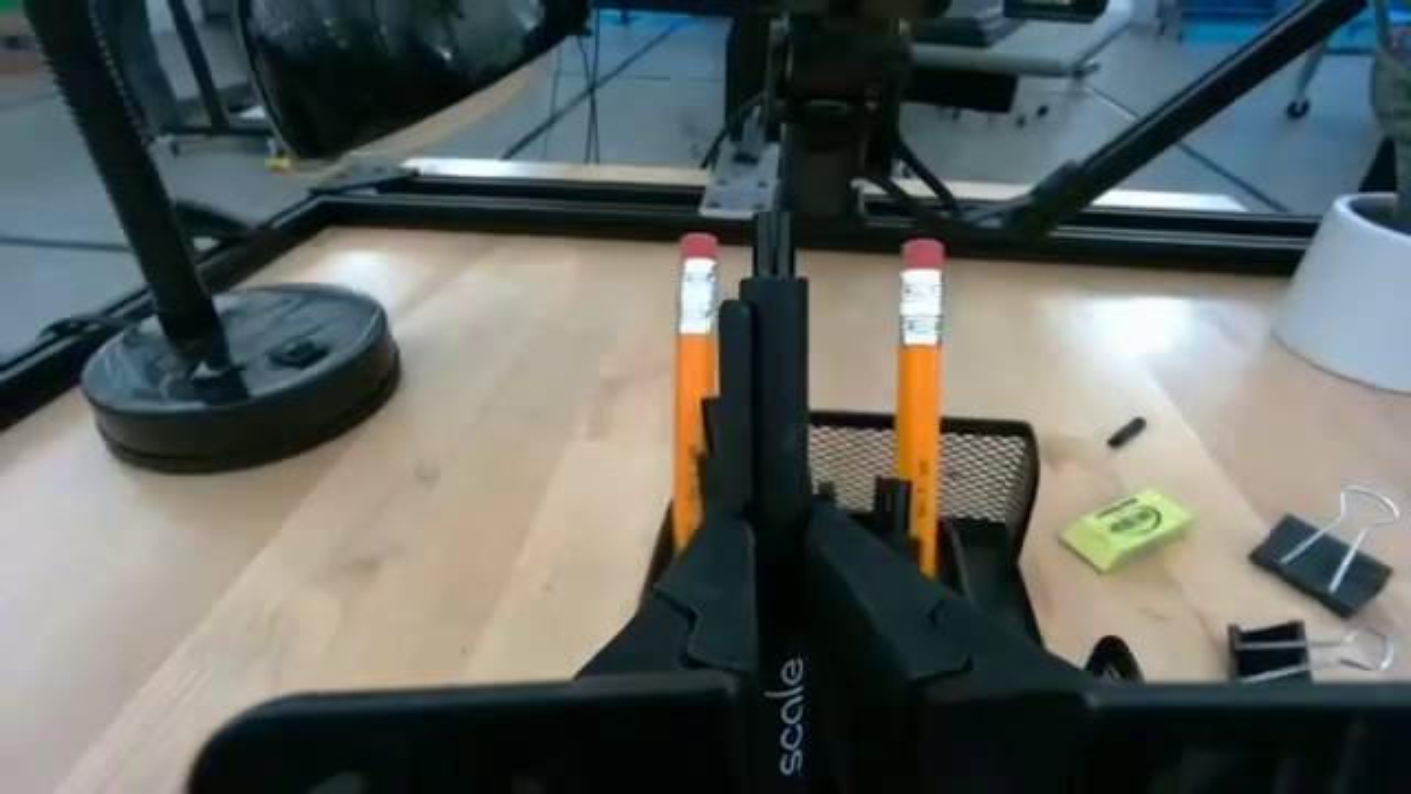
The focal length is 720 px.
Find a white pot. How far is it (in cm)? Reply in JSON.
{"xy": [1345, 312], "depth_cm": 35.3}
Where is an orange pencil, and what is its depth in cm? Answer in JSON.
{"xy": [918, 395], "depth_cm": 12.8}
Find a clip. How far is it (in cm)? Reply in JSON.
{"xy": [1326, 565], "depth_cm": 24.4}
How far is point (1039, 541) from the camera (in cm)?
26.6
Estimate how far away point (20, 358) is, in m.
0.33
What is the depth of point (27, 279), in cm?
234.4
